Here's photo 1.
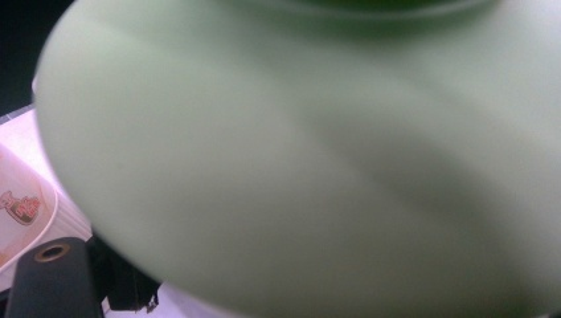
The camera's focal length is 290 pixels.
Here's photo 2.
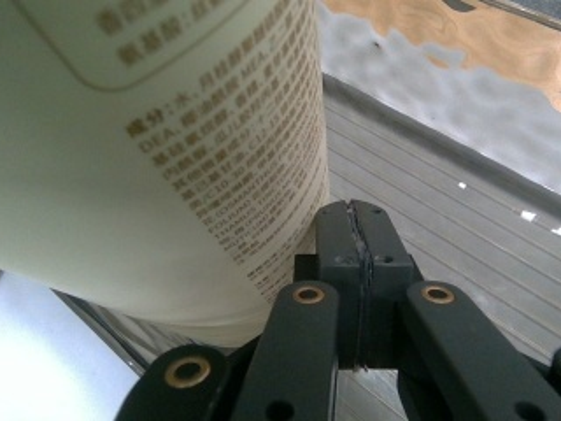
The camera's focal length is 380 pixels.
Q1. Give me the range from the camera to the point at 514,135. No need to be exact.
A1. 16 cm

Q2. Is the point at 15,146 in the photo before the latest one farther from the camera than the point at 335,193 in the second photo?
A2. Yes

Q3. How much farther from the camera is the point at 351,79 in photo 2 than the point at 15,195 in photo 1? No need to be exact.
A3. 7 cm

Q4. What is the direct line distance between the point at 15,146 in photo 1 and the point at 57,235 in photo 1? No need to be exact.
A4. 24 cm

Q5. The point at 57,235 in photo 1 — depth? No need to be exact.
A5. 16 cm

